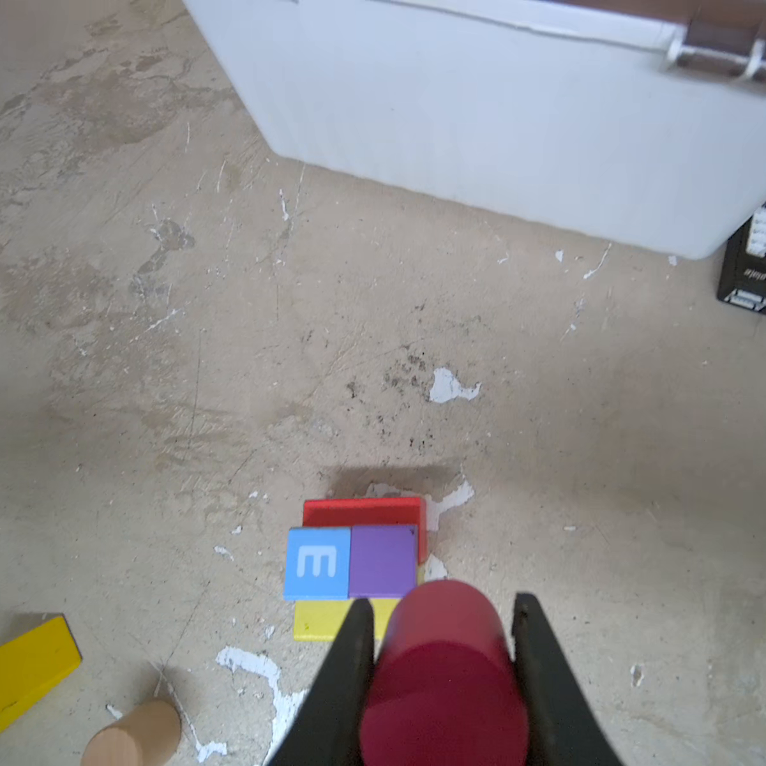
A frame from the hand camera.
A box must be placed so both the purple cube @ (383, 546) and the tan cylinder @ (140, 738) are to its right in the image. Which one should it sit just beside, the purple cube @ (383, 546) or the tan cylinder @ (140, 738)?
the tan cylinder
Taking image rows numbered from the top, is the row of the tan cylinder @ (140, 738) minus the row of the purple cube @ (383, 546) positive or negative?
positive
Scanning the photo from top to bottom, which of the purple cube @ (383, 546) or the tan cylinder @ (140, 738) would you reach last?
the tan cylinder
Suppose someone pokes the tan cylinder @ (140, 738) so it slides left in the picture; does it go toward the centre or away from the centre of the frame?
away from the centre
